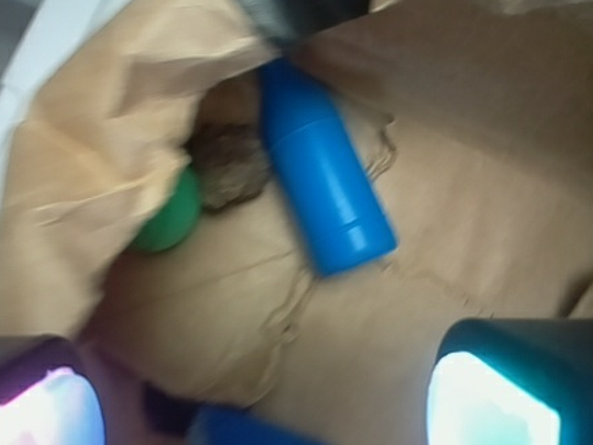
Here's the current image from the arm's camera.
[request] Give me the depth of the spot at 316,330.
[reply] Estimated at 19.7 cm.
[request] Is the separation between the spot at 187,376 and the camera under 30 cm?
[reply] yes
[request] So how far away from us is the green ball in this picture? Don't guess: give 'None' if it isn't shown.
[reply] It's about 16.7 cm away.
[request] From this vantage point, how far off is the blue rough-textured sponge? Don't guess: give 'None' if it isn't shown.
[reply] None
